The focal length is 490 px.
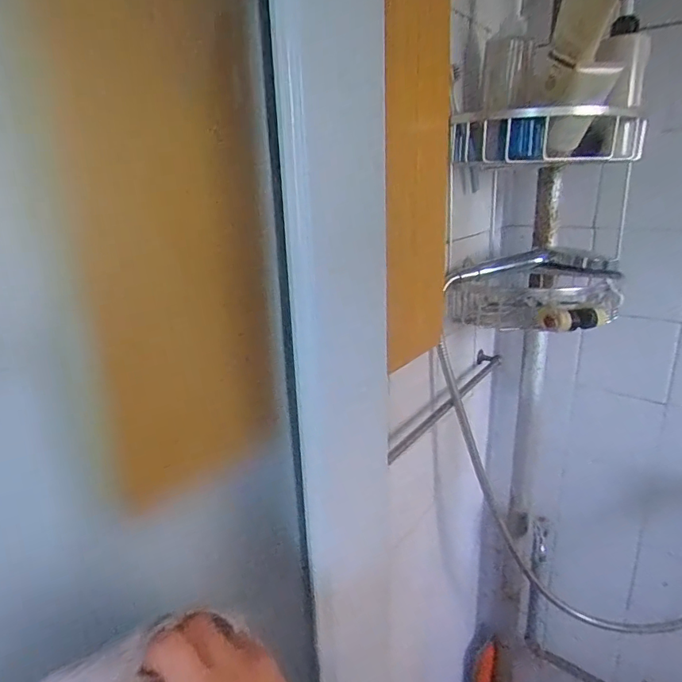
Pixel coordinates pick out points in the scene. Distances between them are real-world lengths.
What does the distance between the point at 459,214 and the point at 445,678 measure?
0.979m

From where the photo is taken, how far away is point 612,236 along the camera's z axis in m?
0.779

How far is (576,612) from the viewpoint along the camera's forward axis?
39.92 inches

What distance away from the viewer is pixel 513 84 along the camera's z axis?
648 millimetres

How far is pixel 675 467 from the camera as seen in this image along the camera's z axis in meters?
0.874

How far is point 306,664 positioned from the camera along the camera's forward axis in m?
0.424

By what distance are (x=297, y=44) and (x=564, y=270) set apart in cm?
65.0

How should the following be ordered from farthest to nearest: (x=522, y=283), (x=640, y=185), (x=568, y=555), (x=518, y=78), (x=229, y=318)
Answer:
(x=568, y=555) > (x=640, y=185) > (x=522, y=283) > (x=518, y=78) > (x=229, y=318)

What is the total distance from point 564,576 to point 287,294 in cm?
100.2

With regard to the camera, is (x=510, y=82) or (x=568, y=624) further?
(x=568, y=624)

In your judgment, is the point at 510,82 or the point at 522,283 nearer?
the point at 510,82

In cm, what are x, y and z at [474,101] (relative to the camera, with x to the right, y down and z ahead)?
(18.7, -33.7, 69.0)

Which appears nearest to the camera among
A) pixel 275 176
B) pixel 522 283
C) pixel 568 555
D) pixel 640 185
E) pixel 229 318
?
pixel 275 176

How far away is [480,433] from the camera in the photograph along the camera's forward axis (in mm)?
1019

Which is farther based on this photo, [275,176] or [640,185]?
[640,185]

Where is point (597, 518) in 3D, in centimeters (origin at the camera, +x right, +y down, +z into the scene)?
(51.5, 35.7, 98.4)

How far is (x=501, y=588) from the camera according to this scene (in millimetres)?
1082

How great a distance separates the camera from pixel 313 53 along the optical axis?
36.1cm

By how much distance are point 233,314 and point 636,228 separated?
86.5 centimetres

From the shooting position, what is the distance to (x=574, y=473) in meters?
0.988

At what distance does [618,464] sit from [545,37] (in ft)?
2.445

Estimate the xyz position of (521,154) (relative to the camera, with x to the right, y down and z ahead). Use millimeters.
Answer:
(228, -236, 621)

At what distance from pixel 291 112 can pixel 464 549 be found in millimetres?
1025
